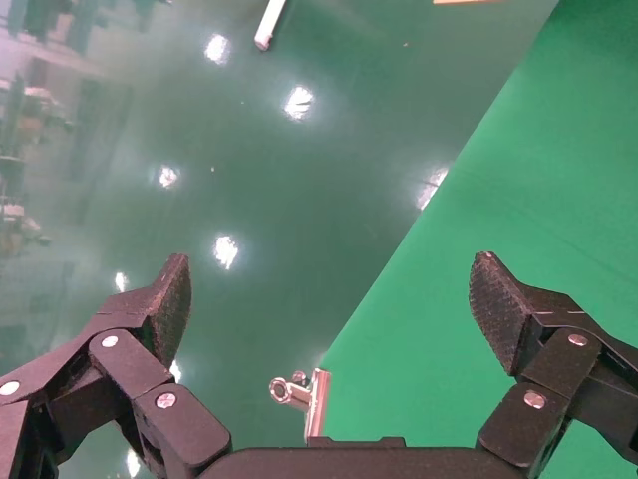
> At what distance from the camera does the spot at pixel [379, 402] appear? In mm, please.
Around 399 mm.
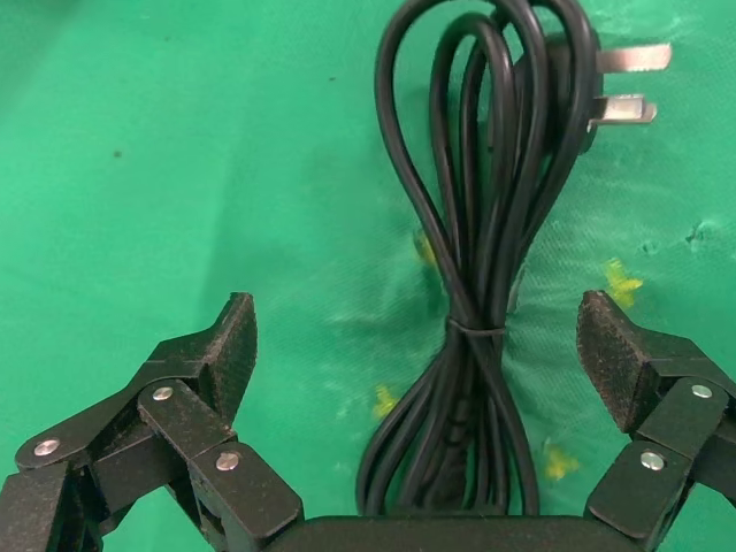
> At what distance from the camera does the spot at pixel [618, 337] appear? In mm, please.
Around 127 mm.
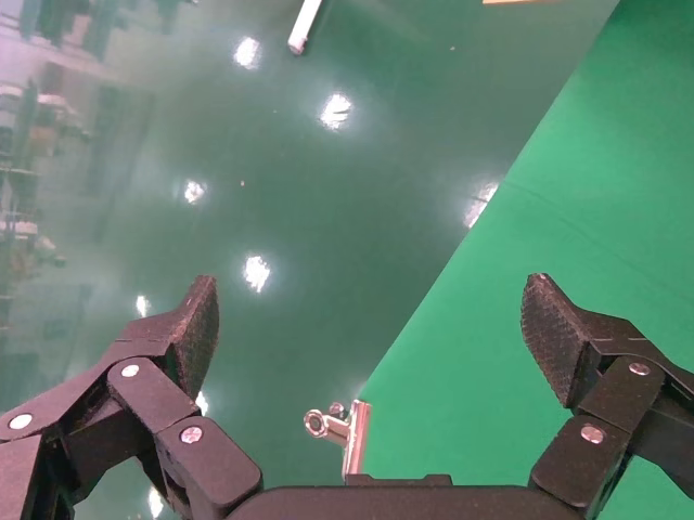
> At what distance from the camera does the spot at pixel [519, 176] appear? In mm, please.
Around 350 mm.
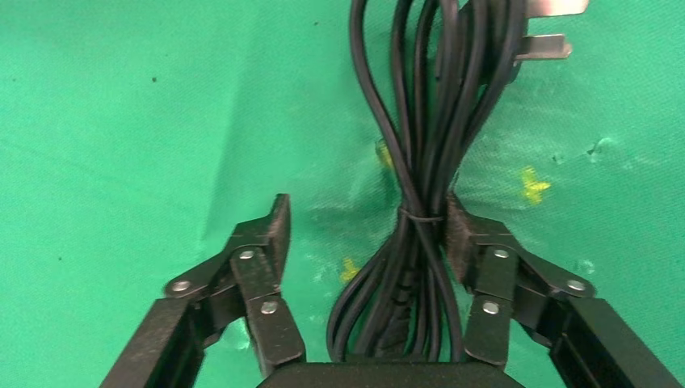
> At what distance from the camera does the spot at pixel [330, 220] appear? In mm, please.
Around 180 mm.
